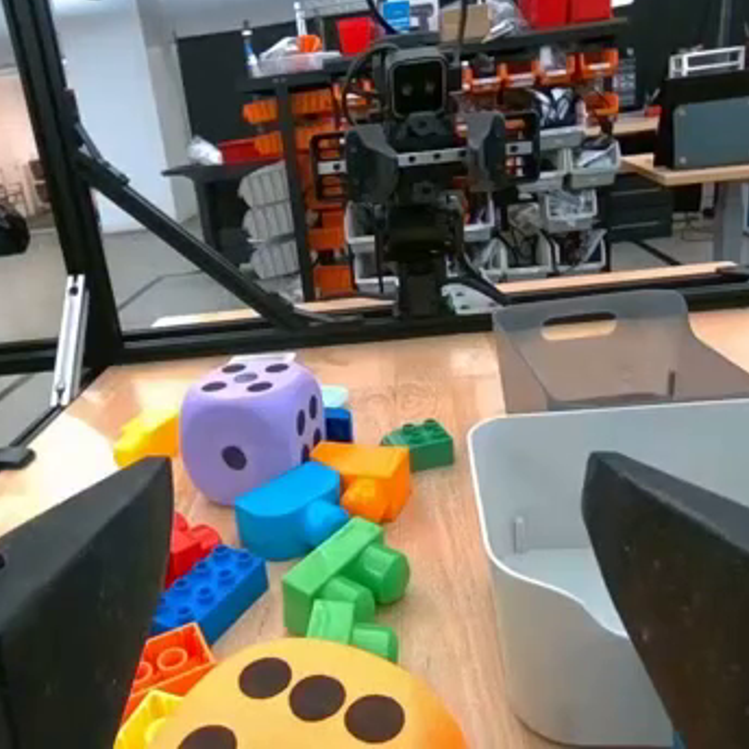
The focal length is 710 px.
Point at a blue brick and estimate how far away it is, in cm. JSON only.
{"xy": [214, 593], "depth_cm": 35.9}
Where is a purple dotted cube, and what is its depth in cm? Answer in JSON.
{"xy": [253, 403], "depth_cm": 44.2}
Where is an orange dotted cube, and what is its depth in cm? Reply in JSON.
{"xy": [375, 467], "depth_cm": 43.2}
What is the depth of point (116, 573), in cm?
8.2
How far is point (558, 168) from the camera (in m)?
2.202
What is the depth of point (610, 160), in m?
2.156
